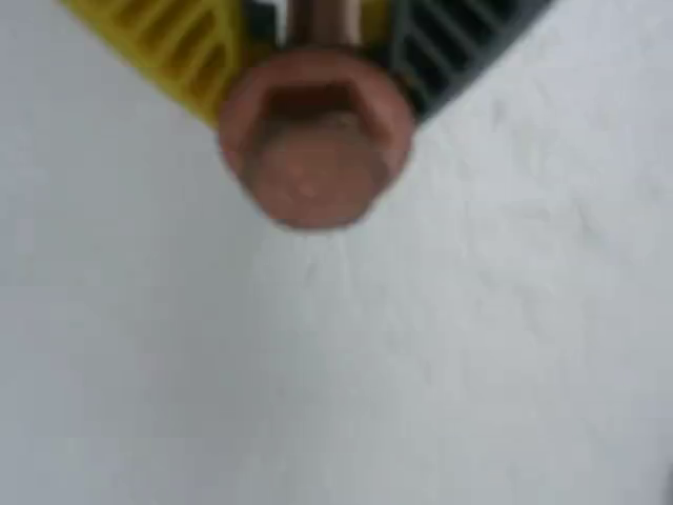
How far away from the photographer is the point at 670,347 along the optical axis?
23.1 cm

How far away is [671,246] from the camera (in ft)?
0.809

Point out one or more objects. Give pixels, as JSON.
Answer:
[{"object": "copper bolt", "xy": [312, 146]}]

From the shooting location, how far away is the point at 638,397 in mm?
226
